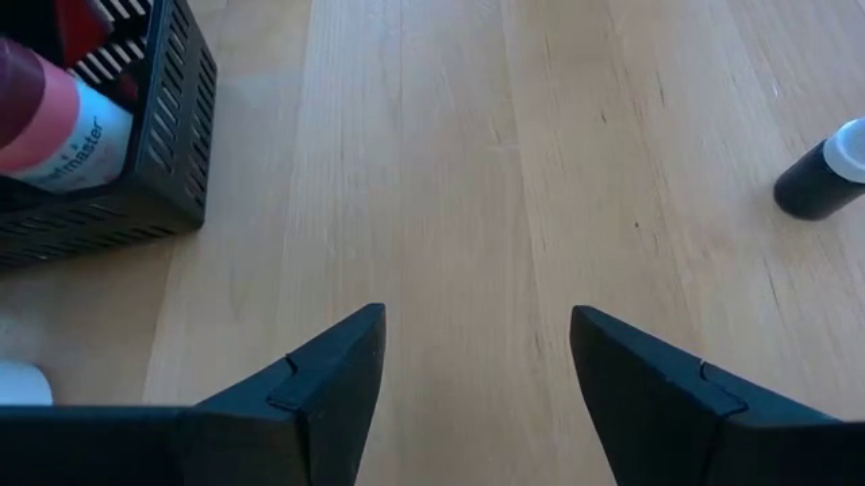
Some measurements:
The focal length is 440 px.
I need the offset from my fingertips to the small dark bottle along my own left/right, up/down and forward/back axes.
(A) left: 11 centimeters, then down: 3 centimeters, then forward: 4 centimeters
(B) left: 11 centimeters, then up: 3 centimeters, then forward: 4 centimeters
(C) right: 11 centimeters, then down: 3 centimeters, then forward: 4 centimeters
(D) right: 11 centimeters, then up: 3 centimeters, then forward: 4 centimeters
D
how much do we translate the arm in the plane at right angles to the fingers to target the black bin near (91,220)
(A) right: 13 centimeters, then up: 1 centimeter
(B) left: 13 centimeters, then up: 1 centimeter
B
For this image, determine the depth of the black bin.
(A) 15 centimeters
(B) 22 centimeters
A
